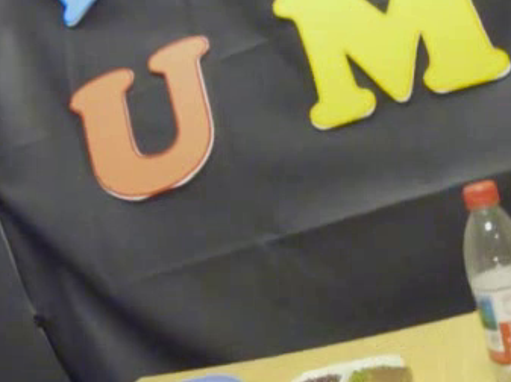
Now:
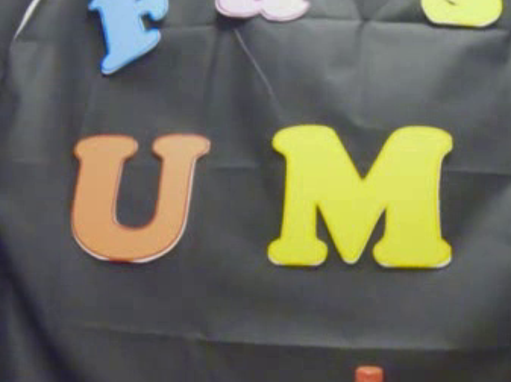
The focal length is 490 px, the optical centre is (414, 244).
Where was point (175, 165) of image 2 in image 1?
[179, 75]
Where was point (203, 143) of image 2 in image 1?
[200, 41]
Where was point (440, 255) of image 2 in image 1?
[498, 64]
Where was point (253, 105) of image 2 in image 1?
out of view
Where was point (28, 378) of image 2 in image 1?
[116, 355]
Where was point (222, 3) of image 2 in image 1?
out of view
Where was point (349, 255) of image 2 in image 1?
[400, 93]
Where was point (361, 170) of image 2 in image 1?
[380, 5]
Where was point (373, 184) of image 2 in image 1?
[398, 14]
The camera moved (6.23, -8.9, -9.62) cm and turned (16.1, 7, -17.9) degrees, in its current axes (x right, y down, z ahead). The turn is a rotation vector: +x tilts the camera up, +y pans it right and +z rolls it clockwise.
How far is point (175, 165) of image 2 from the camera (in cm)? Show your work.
Match in image 1: (179, 75)
Lens distortion: too large to triangulate
Depth by eye: about 92.2 cm
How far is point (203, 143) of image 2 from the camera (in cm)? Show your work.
Match in image 1: (200, 41)
Lens distortion: too large to triangulate
Depth by eye: about 93.7 cm
